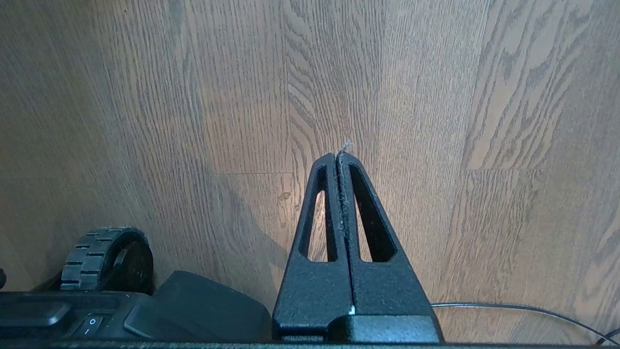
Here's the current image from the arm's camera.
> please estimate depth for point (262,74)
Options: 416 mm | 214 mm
416 mm
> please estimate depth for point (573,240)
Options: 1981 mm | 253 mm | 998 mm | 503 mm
503 mm
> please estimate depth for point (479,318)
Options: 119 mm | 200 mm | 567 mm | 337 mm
567 mm
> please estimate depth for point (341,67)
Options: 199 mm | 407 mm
407 mm
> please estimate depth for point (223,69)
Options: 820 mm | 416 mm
416 mm
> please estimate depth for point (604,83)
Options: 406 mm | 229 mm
406 mm
